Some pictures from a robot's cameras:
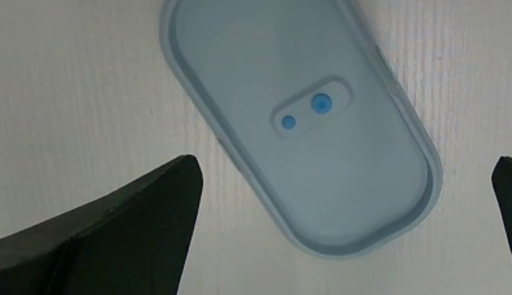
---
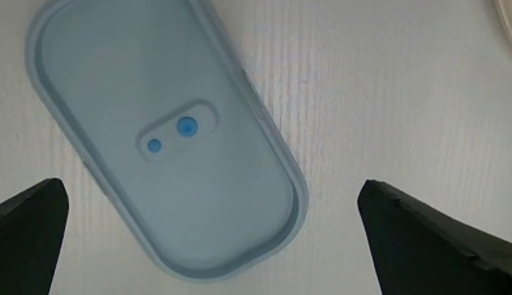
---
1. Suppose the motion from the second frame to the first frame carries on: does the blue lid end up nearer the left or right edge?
right
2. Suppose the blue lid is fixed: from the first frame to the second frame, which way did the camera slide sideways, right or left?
right
